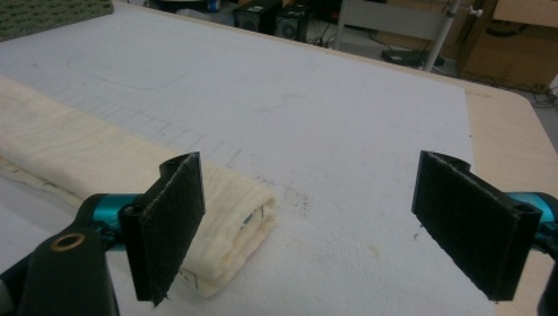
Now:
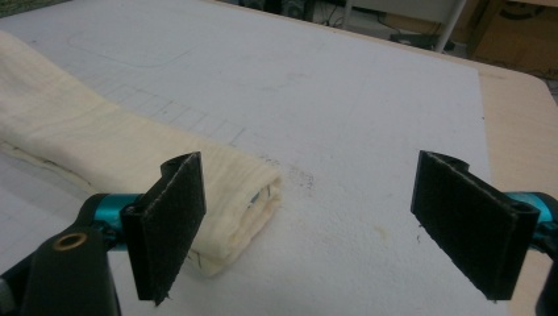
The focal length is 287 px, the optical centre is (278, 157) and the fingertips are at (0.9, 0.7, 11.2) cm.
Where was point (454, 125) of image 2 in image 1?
[443, 144]
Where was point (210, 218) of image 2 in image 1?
[203, 239]
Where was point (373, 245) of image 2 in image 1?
[366, 264]
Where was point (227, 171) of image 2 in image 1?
[222, 192]
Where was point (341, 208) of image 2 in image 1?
[335, 228]
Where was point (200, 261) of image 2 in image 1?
[197, 282]
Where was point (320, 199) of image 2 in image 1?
[315, 219]
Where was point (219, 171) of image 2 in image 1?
[214, 192]
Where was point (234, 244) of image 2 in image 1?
[227, 265]
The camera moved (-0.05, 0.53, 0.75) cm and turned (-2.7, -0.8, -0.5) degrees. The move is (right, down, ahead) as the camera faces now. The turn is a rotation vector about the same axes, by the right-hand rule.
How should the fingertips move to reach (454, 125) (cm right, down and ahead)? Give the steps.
Match in image 1: (443, 144)
Lens distortion: small
Without the rotation = (443, 144) rotated by (2.7, 0.8, 0.5) degrees = (449, 132)
Disparity in y = 132 - 125 = 7 px, too small to triangulate
Estimated depth ~ 27.2 cm
Right of the camera = (x - centre x) * depth / focal length = (454 - 278) * 27.2 / 287 = 16.7 cm
Down from the camera = (y - centre y) * depth / focal length = (125 - 157) * 27.2 / 287 = -3.0 cm
Offset = (right, down, depth) - fingertips = (16.7, -3.0, 27.2) - (0.9, 0.7, 11.2) = (15.8, -3.7, 16.0) cm
Between the fingers? no
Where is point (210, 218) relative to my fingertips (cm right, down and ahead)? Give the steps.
Match in image 1: (203, 239)
Lens distortion: small
Without the rotation = (203, 239) rotated by (2.7, 0.8, 0.5) degrees = (208, 224)
Disparity in y = 224 - 218 = 6 px, too small to triangulate
Estimated depth ~ 14.8 cm
Right of the camera = (x - centre x) * depth / focal length = (210 - 278) * 14.8 / 287 = -3.5 cm
Down from the camera = (y - centre y) * depth / focal length = (218 - 157) * 14.8 / 287 = 3.1 cm
Offset = (right, down, depth) - fingertips = (-3.5, 3.1, 14.8) - (0.9, 0.7, 11.2) = (-4.4, 2.4, 3.6) cm
Between the fingers? no
